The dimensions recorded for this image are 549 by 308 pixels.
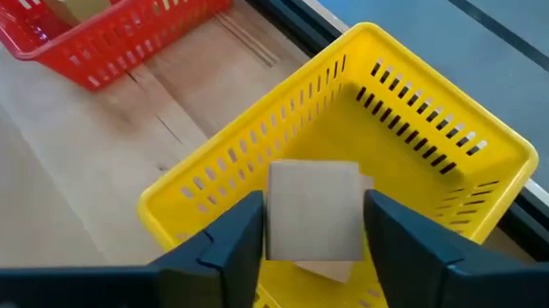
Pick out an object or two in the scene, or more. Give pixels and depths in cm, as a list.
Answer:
- tan block (312, 211): 9.6 cm
- yellow bin (425, 134): 18.2 cm

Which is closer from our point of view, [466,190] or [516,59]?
[466,190]

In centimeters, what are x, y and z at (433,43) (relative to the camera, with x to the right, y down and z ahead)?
(46.6, -32.4, 88.1)

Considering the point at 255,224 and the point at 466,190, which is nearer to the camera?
the point at 255,224

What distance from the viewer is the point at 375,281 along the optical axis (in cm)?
17.3

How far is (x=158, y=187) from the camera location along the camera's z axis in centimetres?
12.9

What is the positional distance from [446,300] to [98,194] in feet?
0.625

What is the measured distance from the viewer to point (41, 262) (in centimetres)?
17.5

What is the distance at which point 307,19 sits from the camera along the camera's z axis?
0.222 metres

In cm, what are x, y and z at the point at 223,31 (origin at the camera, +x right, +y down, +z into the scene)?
(-3.8, -9.4, 23.6)

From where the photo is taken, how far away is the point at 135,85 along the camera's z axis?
217mm

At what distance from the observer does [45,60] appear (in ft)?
0.544

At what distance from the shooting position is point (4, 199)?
186 mm

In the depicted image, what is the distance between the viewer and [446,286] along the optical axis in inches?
2.32

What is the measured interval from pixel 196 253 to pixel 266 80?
0.175 m

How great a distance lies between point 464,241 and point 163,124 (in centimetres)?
18.5

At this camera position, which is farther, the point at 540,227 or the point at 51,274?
the point at 540,227

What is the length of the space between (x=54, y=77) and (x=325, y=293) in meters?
0.227
